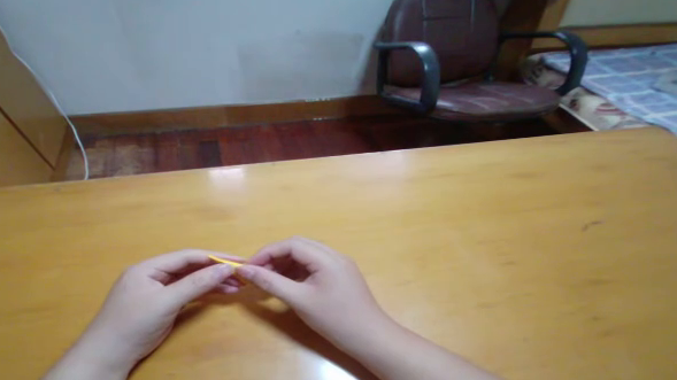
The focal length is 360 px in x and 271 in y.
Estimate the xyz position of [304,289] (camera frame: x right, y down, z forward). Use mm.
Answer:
(-26, 99, 258)

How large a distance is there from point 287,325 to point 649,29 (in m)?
2.082

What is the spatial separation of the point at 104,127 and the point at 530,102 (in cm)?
172.5

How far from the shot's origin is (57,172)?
4.436ft

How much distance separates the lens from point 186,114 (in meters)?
1.745

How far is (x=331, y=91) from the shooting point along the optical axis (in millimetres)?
1854

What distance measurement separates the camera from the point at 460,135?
2.042 m

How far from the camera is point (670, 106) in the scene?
1.432 m

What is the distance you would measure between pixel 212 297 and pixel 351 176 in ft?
0.897

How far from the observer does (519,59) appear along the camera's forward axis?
5.543 feet

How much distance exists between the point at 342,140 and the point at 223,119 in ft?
1.896

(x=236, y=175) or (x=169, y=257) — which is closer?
(x=169, y=257)

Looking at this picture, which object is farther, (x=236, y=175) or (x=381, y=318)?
(x=236, y=175)

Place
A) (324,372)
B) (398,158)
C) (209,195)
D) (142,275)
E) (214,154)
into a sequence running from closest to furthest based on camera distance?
(142,275)
(324,372)
(209,195)
(398,158)
(214,154)

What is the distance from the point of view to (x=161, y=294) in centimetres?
23.5

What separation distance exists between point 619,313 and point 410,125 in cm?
172.4

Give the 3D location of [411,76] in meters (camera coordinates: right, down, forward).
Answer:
(0.256, -0.546, 1.545)

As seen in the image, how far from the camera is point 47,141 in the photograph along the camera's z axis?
1276mm

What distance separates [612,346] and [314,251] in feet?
0.975

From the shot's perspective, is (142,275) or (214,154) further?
(214,154)

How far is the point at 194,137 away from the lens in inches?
65.86

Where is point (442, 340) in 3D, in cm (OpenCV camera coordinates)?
(9.4, 18.0, 31.2)

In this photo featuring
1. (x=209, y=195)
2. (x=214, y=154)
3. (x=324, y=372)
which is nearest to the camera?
(x=324, y=372)
